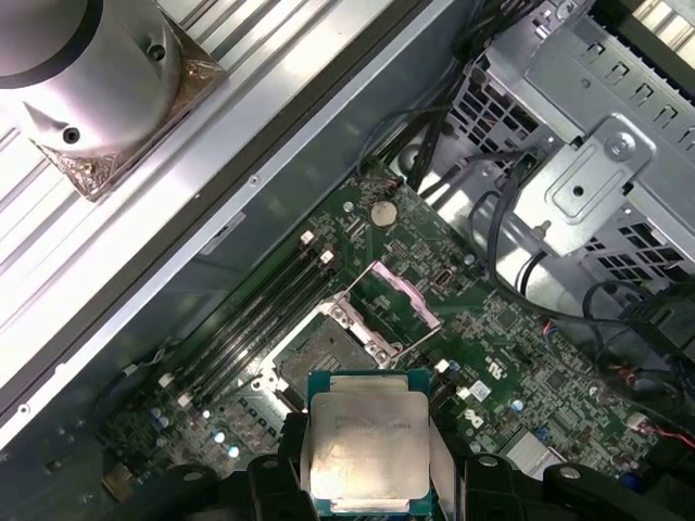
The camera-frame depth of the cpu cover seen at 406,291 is 0.327 meters.
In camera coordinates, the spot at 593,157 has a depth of 0.250 meters.
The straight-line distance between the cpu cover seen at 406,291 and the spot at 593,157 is 0.150 meters.
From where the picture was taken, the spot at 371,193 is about 0.333 meters away.
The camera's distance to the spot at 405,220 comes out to 0.333 meters.
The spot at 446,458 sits 0.126 meters from the camera.
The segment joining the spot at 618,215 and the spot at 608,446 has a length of 0.175 meters.
